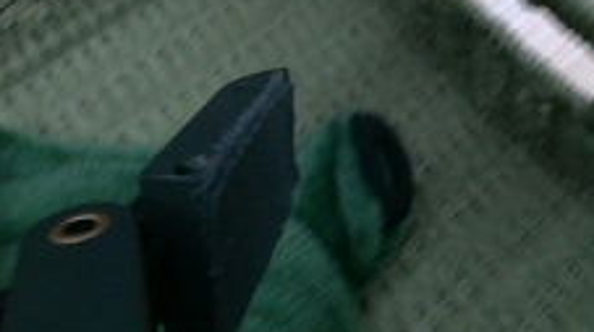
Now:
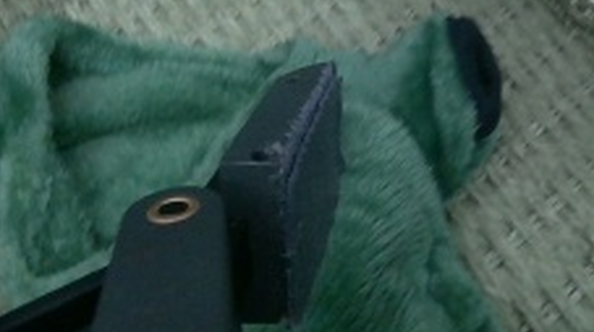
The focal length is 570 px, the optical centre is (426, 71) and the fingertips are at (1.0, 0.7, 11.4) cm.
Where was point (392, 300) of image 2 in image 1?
out of view
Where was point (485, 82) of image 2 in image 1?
[396, 170]
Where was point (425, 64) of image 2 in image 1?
[329, 164]
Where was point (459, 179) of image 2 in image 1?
[369, 269]
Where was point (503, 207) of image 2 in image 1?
[417, 292]
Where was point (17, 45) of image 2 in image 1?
out of view
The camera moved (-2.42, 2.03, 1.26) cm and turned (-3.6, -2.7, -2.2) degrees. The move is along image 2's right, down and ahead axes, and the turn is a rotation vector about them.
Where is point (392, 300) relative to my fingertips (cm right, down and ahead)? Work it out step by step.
Same point in image 1: out of view, so can't triangulate
Estimated depth ≈ 15.2 cm
Right of the camera = (x - centre x) · depth / focal length = (392 - 426) · 15.2 / 570 = -0.9 cm
Down from the camera = (y - centre y) · depth / focal length = (300 - 71) · 15.2 / 570 = 6.1 cm
From the fingertips = (right, down, depth) - fingertips = (-0.9, 6.1, 15.2) - (1.0, 0.7, 11.4) = (-1.9, 5.4, 3.8) cm
If I closed now, would that point be between the fingertips? no
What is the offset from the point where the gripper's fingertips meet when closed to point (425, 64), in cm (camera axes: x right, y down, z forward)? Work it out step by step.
Same point in image 1: (329, 164)
Lens distortion: small
Without the rotation = (329, 164) rotated by (3.6, 2.7, 2.2) degrees = (354, 124)
Parallax in x = 354 - 425 = -71 px
Pixels from centre = 354 - 426 = -72 px
Depth = (focal length · move right - pixels from centre · move ahead) / parallax = (570 · (-2.42) - (-72) · 1.26) / (-71) = (-1379.4 - (-90.72)) / (-71) = -1288.68 / (-71) = 18.2 cm
Right of the camera = (x - centre x) · depth / focal length = (425 - 426) · 18.2 / 570 = 0.0 cm
Down from the camera = (y - centre y) · depth / focal length = (64 - 71) · 18.2 / 570 = -0.2 cm
From the fingertips = (right, down, depth) - fingertips = (0.0, -0.2, 18.2) - (1.0, 0.7, 11.4) = (-1.0, -0.9, 6.8) cm
If I closed now, would that point be between the fingertips? no
